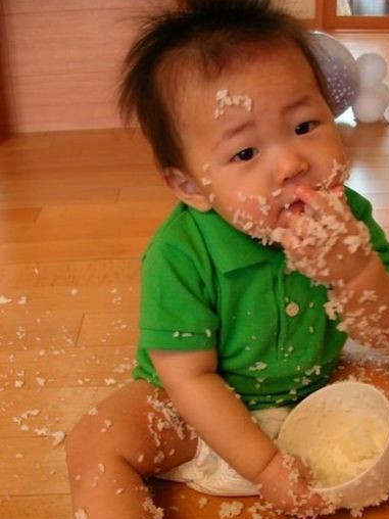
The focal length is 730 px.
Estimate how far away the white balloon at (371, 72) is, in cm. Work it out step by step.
Edge pixels: (370, 52), (370, 88)
Physical size: about 9.9 cm
Size in pixels = 88 - 52 = 36 px
Distance from the camera = focal length * physical size / size in pixels = 730 * 9.9 / 36 = 200.8 cm
